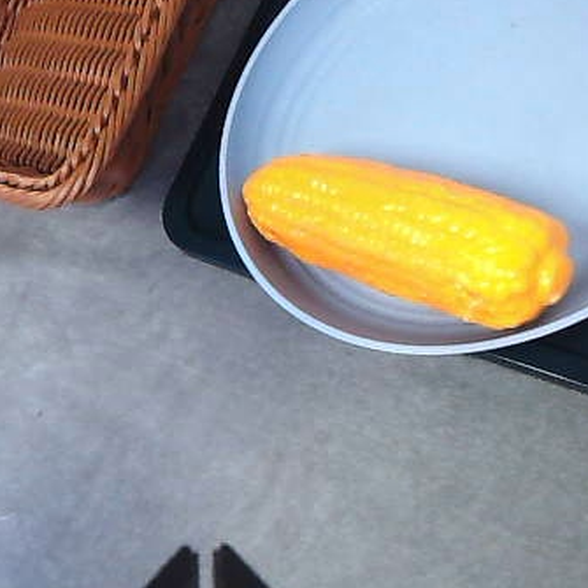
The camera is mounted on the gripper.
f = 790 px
[request] How broad is the corn at (406, 239) (centimetres)? Round it. Just the number.
[reply] 4
[request] Which is further into the scene, the wicker basket at (41, 83) or the light-blue plate at (469, 65)?
[reply] wicker basket
[request] Give an estimate of the overall length of the corn at (406, 239). [centimetres] Round it. Just the number.
[reply] 13
[request] Next, the distance between the corn at (406, 239) and the light-blue plate at (469, 65). [centimetres] Round it. Just the number.
[reply] 11
[request] Please report the distance between the lens and the corn at (406, 239). [centimetres] Round it. Just the number.
[reply] 28
